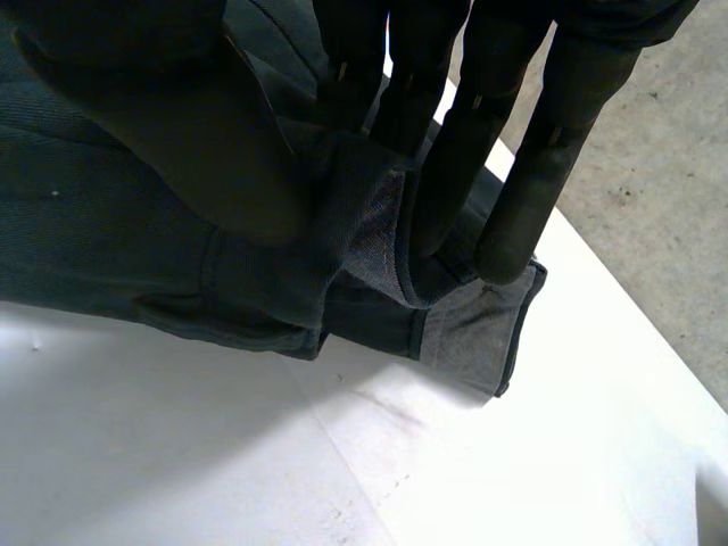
Which of these two is further from the camera: point (597, 230), point (673, 127)?

point (597, 230)

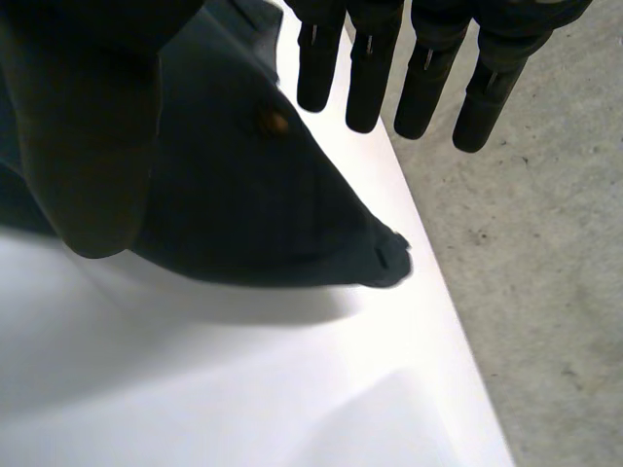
Which of these two is further from the camera: point (541, 158), point (17, 235)?

point (541, 158)

